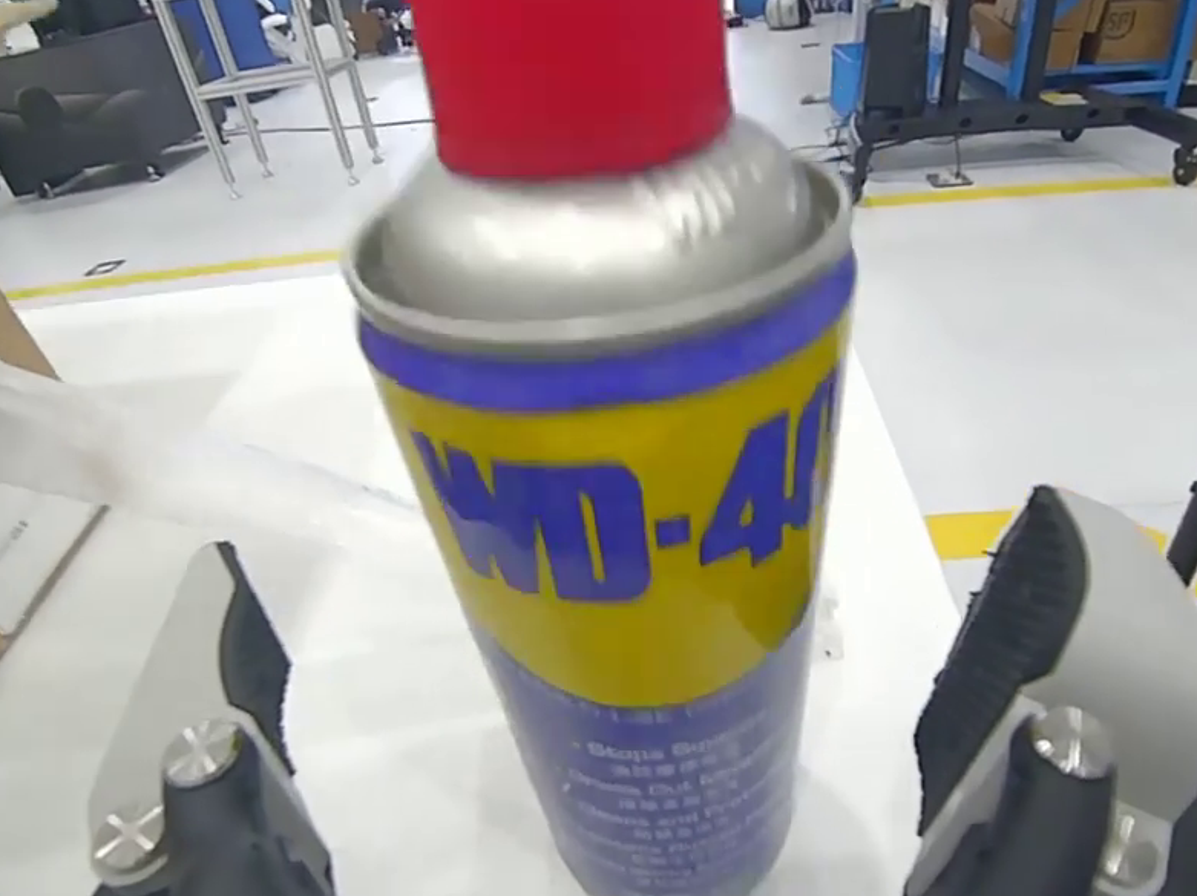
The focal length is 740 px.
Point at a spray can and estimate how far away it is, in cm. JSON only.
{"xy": [603, 302], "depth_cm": 7.0}
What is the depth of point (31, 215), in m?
3.466
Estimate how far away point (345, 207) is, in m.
2.780
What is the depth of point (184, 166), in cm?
377.1
